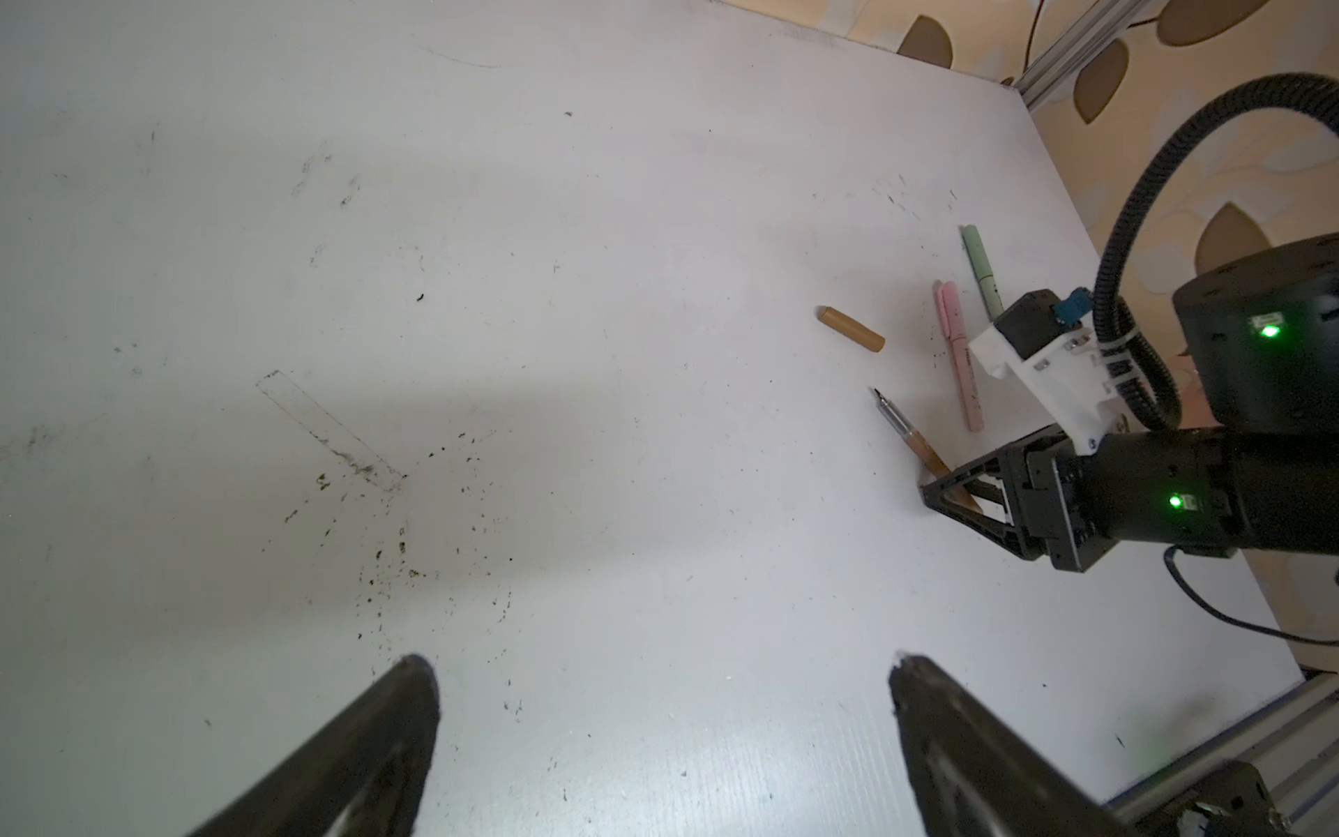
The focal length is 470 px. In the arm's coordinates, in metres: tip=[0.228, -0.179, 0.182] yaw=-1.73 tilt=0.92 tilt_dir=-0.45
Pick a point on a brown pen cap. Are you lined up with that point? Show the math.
Brown pen cap: at (851, 330)
Where the gripper would land if it went straight down: (547, 654)
Error right in the image ≈ 0.218 m
Error up in the image ≈ 0.217 m
Image right, in the arm's axes = (cos(yaw), sin(yaw)) = (cos(-1.73), sin(-1.73)) = (-0.159, -0.987)
Image up, in the arm's axes = (-sin(yaw), cos(yaw)) = (0.987, -0.159)
Move = error right × image right + error up × image up = 0.218 × (-0.159, -0.987) + 0.217 × (0.987, -0.159) = (0.180, -0.250) m
Target = tip + move = (0.228, -0.179) + (0.180, -0.250) = (0.408, -0.429) m
Length of the move = √(0.180² + (-0.250)²) = 0.308 m
Lined up (within 0.02 m)? 0.308 ≥ 0.02, so no
